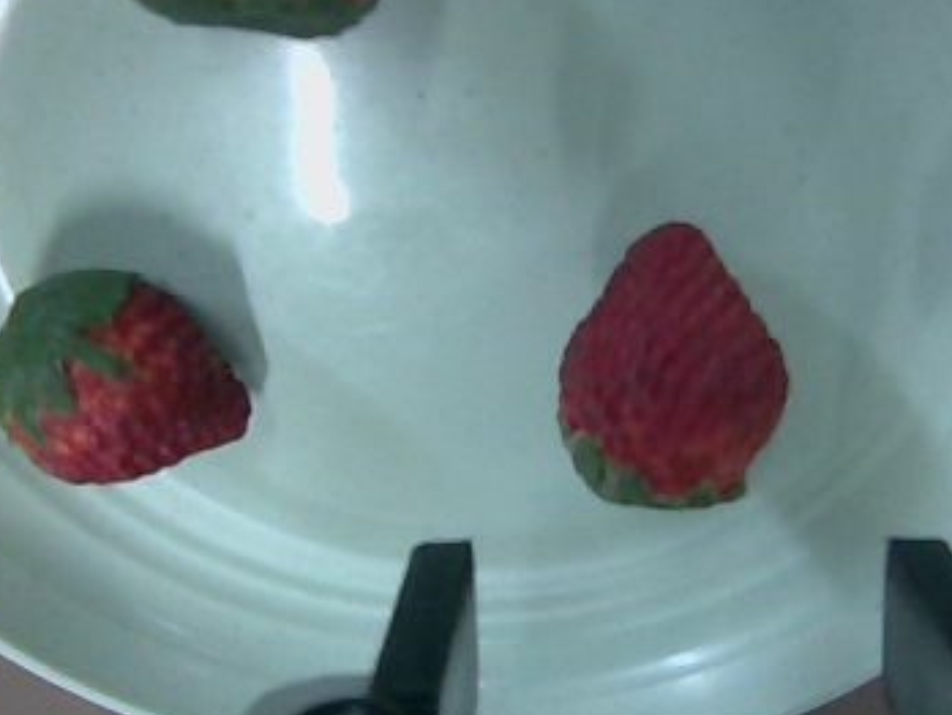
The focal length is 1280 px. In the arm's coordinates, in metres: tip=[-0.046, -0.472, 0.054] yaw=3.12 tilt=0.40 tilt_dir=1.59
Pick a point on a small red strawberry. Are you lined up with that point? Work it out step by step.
Small red strawberry: pixel (669, 375)
Spot straight below the gripper: (672, 458)
Offset right in the picture ≈ 0.000 m
Offset up in the picture ≈ 0.011 m
Picture right, in the arm's axes = (cos(yaw), sin(yaw)) = (cos(3.12), sin(3.12)) = (-1.000, 0.022)
Picture up, in the arm's axes = (-sin(yaw), cos(yaw)) = (-0.022, -1.000)
Move = offset right × picture right + offset up × picture up = 0.000 × (-1.000, 0.022) + 0.011 × (-0.022, -1.000) = (0.000, -0.011) m
New position = tip + move = (-0.046, -0.472) + (0.000, -0.011) = (-0.046, -0.483) m
Distance to move = √(0.000² + (-0.011)²) = 0.011 m
Lined up (within 0.02 m)? 0.011 < 0.02, so yes
